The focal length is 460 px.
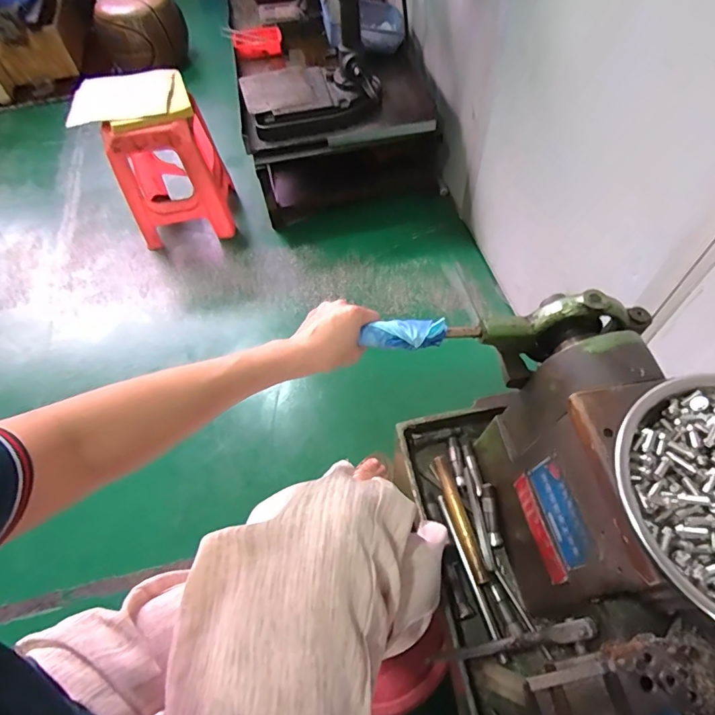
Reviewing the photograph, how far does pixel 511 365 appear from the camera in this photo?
1.640 feet

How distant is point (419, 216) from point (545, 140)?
29.14 inches

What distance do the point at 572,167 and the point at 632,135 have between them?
0.170 metres

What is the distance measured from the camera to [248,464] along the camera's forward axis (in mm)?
1471

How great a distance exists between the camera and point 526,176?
1.386 m

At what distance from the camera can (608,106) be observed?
1075 millimetres

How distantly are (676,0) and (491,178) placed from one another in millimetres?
713

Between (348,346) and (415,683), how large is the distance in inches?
25.67

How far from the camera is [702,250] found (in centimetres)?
80.5

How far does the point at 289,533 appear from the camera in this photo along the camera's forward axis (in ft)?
1.271

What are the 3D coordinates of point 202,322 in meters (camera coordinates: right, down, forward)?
(-0.616, -0.138, 1.812)

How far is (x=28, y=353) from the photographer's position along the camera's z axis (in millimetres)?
1711

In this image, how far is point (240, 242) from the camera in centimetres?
206.4

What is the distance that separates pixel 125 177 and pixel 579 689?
1891mm

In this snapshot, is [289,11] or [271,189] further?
[289,11]

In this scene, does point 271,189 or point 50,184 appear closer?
point 271,189

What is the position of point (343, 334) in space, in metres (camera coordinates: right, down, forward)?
(-0.015, -0.023, 0.472)

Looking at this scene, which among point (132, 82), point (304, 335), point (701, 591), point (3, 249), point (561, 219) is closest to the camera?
point (701, 591)

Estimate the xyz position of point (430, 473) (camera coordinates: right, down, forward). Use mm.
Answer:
(102, 162, 639)

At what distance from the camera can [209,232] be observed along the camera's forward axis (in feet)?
6.559

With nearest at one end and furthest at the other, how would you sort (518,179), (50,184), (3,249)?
(518,179) < (3,249) < (50,184)

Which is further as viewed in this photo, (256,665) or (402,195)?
(402,195)

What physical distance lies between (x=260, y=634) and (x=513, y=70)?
146.6 centimetres
